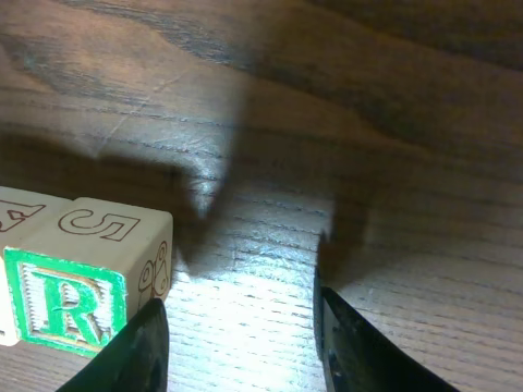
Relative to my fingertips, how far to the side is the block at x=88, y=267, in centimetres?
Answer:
3.0 left
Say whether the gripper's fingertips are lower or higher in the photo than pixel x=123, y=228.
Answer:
lower
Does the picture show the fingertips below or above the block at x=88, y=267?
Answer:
below
